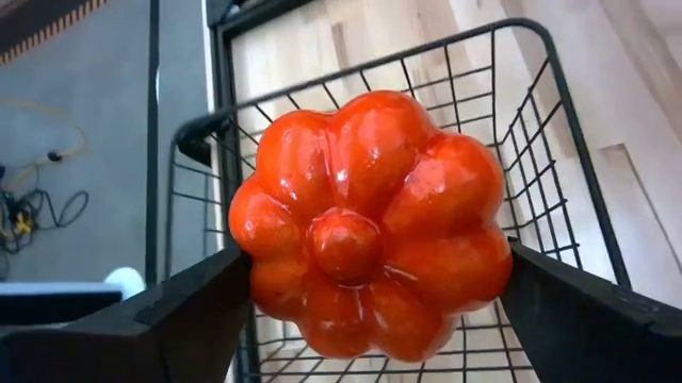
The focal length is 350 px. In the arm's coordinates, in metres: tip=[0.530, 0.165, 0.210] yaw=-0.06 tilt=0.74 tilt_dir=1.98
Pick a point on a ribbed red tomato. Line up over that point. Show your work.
Ribbed red tomato: at (368, 218)
Spot straight below the gripper: (376, 255)
Offset right in the image ≈ 0.006 m (measured in the arm's xy plane; from this camera angle, the point appears left of the landing spot)
Offset up in the image ≈ 0.005 m
Image right, in the arm's axes = (cos(yaw), sin(yaw)) = (cos(-0.06), sin(-0.06)) = (0.998, -0.060)
Image up, in the arm's axes = (-sin(yaw), cos(yaw)) = (0.060, 0.998)
Move = offset right × image right + offset up × image up = 0.006 × (0.998, -0.060) + 0.005 × (0.060, 0.998) = (0.006, 0.005) m
New position = tip + move = (0.530, 0.165) + (0.006, 0.005) = (0.536, 0.170) m
Distance to move = √(0.006² + 0.005²) = 0.008 m
Lined up before the move (within 0.02 m)? 0.008 < 0.02, so yes
